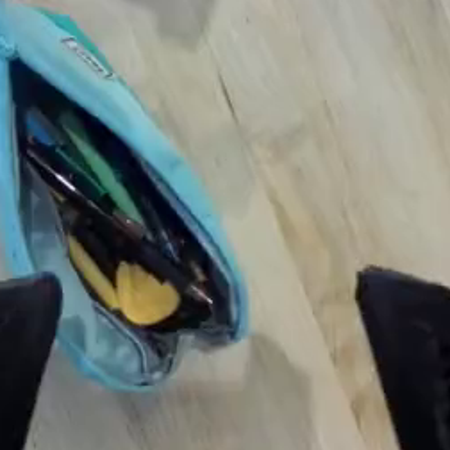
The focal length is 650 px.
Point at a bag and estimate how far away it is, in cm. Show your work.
Location: (29, 63)
Edge pixels: (1, 240), (164, 136)
Span in pixels = sqrt((164 - 1)^2 + (240 - 136)^2) = 193 px
Actual span: about 9.8 cm
Distance from the camera = focal length * actual span / span in pixels = 650 * 9.8 / 193 = 33.0 cm
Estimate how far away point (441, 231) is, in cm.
46.0
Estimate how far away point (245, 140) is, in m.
0.436
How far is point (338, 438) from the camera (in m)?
0.426
